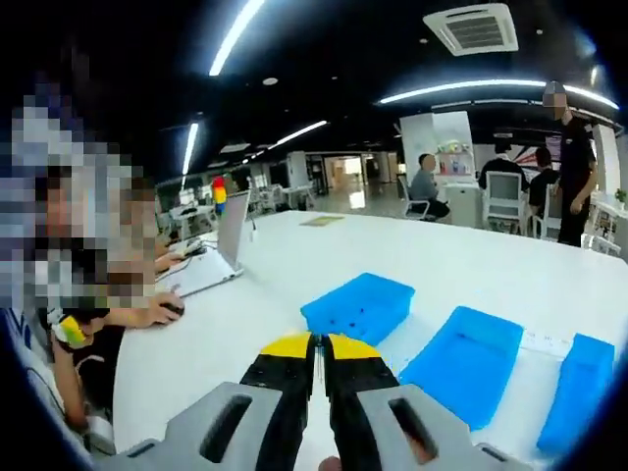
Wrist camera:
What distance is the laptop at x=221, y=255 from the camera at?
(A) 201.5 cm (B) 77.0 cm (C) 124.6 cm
(B) 77.0 cm
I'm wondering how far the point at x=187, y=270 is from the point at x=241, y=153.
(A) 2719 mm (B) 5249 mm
(B) 5249 mm
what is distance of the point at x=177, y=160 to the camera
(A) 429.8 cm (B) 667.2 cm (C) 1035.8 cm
(A) 429.8 cm
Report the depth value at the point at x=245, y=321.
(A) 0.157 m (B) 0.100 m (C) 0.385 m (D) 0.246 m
(C) 0.385 m
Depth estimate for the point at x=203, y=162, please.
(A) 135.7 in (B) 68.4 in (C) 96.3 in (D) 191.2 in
(D) 191.2 in
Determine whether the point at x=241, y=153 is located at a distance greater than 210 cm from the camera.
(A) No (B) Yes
(B) Yes
